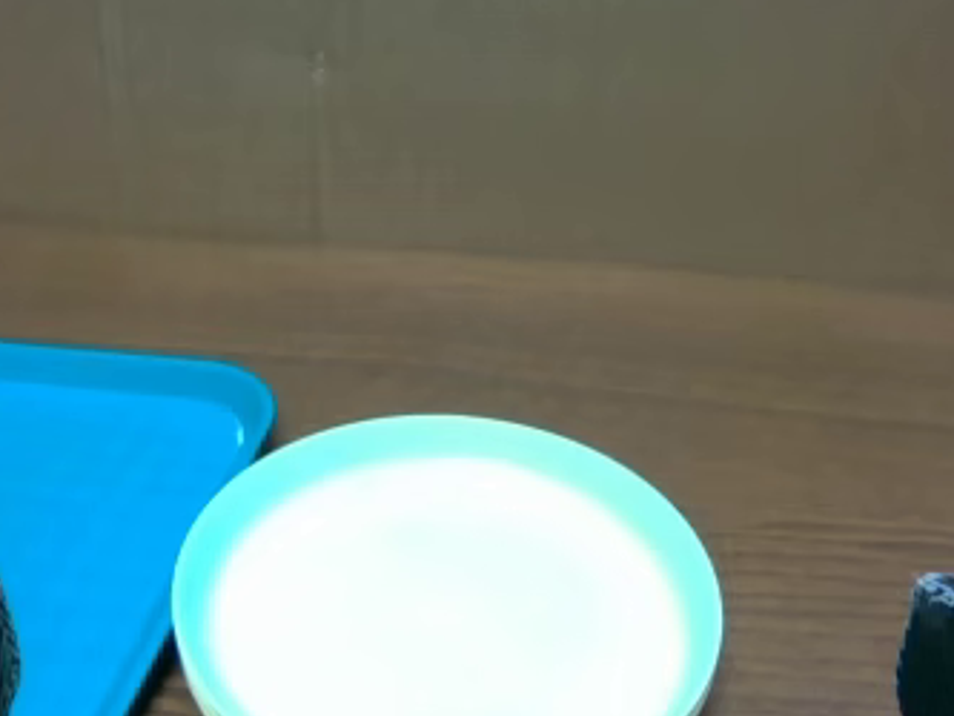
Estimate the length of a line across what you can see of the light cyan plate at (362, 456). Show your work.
Real size ≈ 18.3 cm
Edge pixels: (173, 607), (720, 607)
Size in the image = 720 - 173 = 547 px
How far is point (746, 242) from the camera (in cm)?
62.0
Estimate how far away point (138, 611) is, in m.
0.334
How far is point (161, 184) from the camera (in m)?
0.659
